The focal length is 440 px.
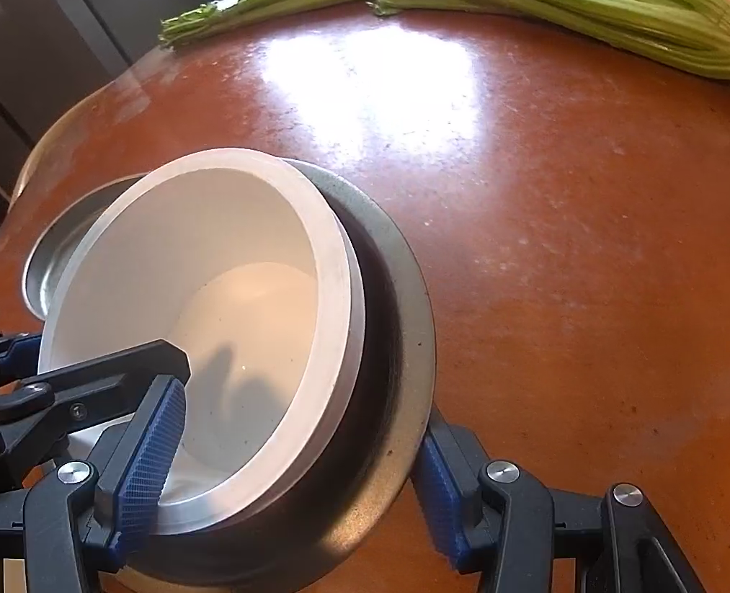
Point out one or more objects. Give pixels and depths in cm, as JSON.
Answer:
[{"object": "white bowl", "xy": [228, 281], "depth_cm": 14.9}]

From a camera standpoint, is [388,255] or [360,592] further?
[360,592]

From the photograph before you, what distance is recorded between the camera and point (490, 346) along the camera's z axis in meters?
0.199

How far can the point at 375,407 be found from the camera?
0.098 metres

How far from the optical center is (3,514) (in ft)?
0.182

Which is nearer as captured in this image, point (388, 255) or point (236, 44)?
point (388, 255)

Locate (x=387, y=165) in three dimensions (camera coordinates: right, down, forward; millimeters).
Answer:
(16, -85, 282)

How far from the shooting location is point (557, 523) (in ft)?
0.235

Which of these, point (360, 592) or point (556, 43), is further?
point (556, 43)

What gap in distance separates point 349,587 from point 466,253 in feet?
0.556

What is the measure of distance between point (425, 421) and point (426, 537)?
9.7 cm

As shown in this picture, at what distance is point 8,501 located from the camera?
59 mm

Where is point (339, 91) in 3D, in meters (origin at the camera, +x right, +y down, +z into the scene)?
(-0.018, -0.174, 0.350)

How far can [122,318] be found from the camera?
13.8 cm

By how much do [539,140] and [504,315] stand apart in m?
0.129

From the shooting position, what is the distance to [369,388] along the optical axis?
99 mm

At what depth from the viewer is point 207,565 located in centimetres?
9.1

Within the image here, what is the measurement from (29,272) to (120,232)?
0.184 metres
